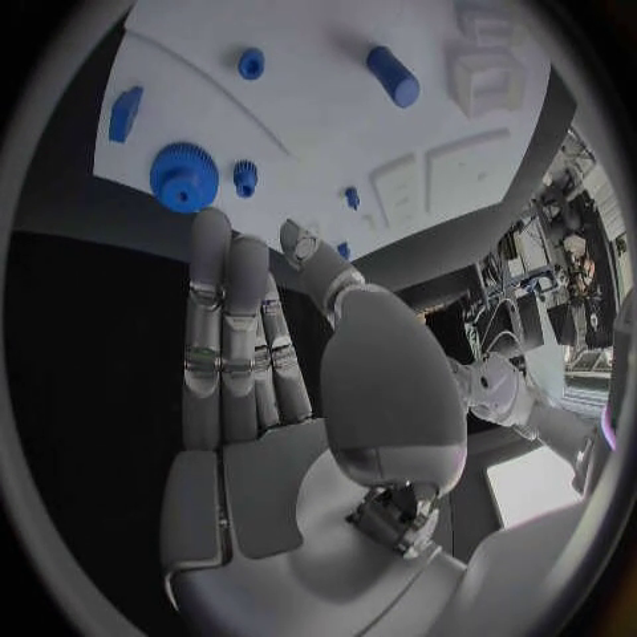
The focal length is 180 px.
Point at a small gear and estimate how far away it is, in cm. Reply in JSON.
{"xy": [246, 175], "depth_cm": 11.8}
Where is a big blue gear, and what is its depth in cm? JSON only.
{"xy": [185, 175], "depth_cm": 9.7}
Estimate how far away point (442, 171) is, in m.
0.146
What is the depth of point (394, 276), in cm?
49.7
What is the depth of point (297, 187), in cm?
16.3
